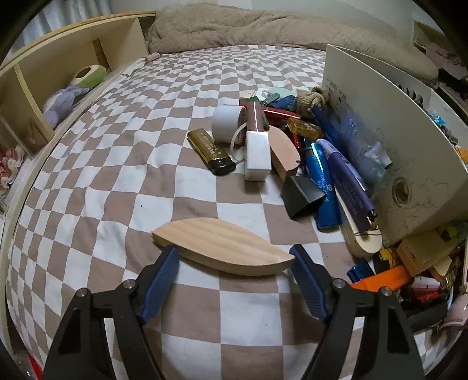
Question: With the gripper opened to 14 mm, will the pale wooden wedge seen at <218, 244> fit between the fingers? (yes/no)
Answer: no

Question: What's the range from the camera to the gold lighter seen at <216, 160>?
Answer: 176 mm

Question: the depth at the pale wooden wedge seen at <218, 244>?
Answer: 114 mm

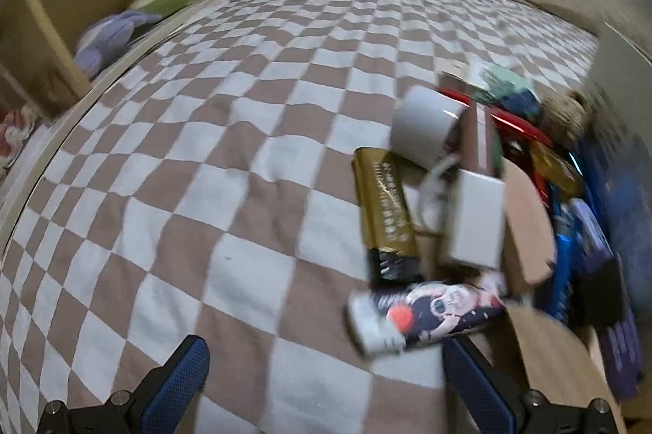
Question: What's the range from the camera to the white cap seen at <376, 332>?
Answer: 103 mm

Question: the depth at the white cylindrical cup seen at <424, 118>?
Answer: 121 mm

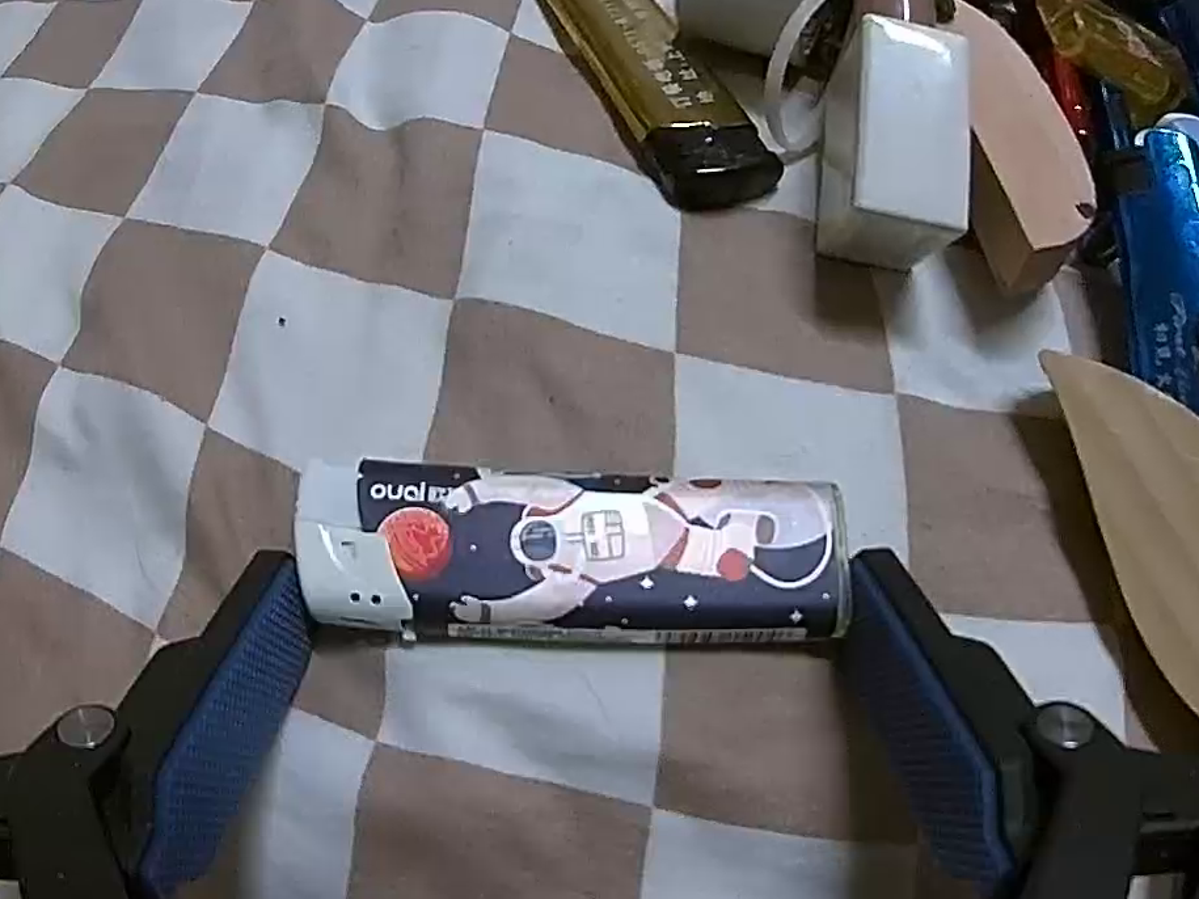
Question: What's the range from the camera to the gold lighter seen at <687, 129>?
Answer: 153 mm

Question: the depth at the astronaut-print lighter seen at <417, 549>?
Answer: 106 mm

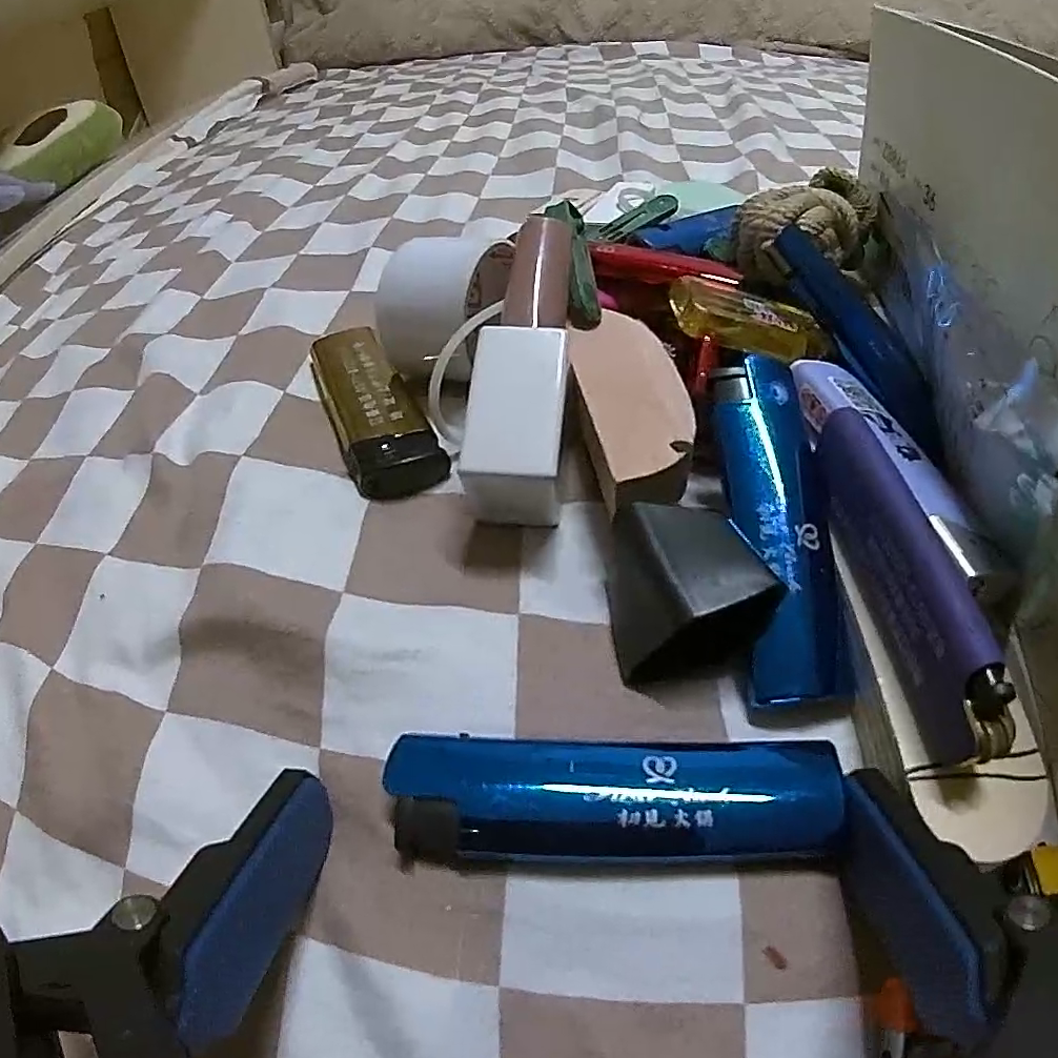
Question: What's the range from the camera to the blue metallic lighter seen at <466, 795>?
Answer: 102 mm

